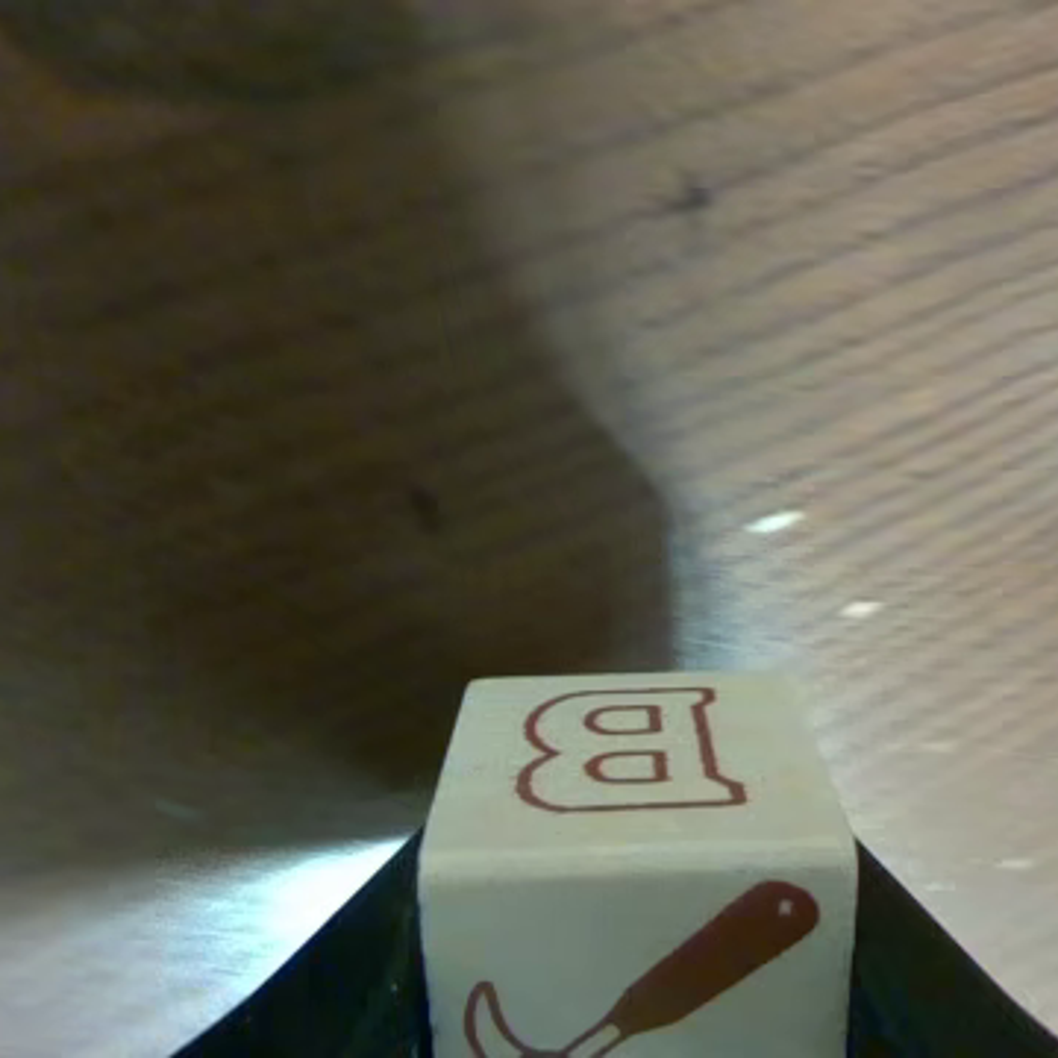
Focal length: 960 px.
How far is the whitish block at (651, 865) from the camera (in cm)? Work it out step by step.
True span ≈ 3.1 cm
Endpoints: (421, 865), (853, 865)
Span in the image = 853 − 421 = 432 px
Distance = focal length × true span / span in the image = 960 × 3.1 / 432 = 6.9 cm
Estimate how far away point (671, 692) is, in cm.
8.5
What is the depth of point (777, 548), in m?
0.107
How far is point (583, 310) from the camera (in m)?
0.090
